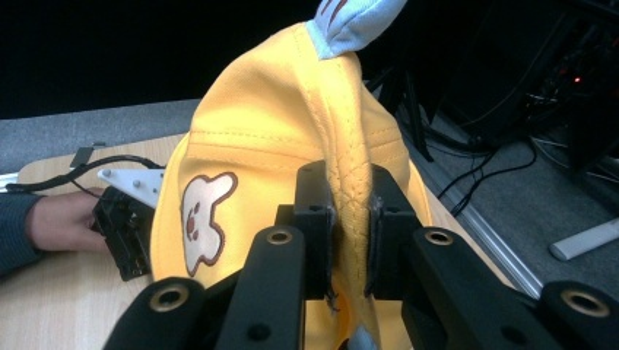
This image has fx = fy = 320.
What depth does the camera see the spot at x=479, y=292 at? 0.05 m
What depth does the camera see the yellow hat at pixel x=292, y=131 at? 0.13 m
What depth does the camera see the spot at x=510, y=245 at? 1.25 m
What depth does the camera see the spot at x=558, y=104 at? 1.53 m
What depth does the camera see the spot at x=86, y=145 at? 1.27 m
